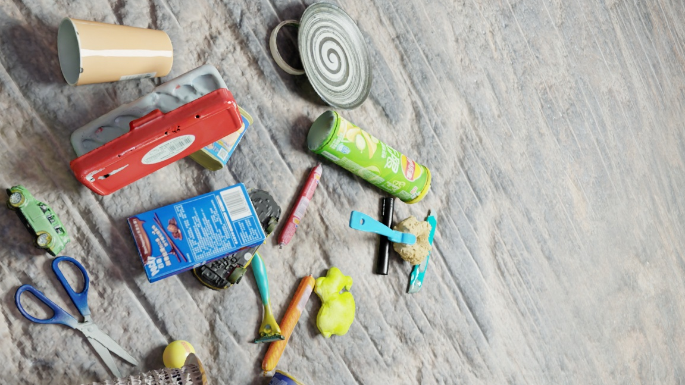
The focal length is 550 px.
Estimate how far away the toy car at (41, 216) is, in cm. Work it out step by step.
Endpoints: (14, 186), (61, 251)
True span ≈ 9.1 cm
Apparent span = sqrt((61 - 14)^2 + (251 - 186)^2) = 80 px
Depth = focal length * true span / apparent span = 550 * 9.1 / 80 = 62.6 cm
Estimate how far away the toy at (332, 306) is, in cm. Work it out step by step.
Endpoints: (333, 266), (337, 335)
True span ≈ 10.6 cm
Apparent span = sqrt((337 - 333)^2 + (335 - 266)^2) = 69 px
Depth = focal length * true span / apparent span = 550 * 10.6 / 69 = 84.5 cm
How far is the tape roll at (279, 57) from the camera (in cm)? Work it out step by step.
Endpoints: (285, 20), (292, 74)
True span ≈ 8.7 cm
Apparent span = sqrt((292 - 285)^2 + (74 - 20)^2) = 54 px
Depth = focal length * true span / apparent span = 550 * 8.7 / 54 = 88.6 cm
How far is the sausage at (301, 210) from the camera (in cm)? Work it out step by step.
Endpoints: (321, 165), (280, 247)
True span ≈ 14.0 cm
Apparent span = sqrt((321 - 280)^2 + (247 - 165)^2) = 92 px
Depth = focal length * true span / apparent span = 550 * 14.0 / 92 = 83.7 cm
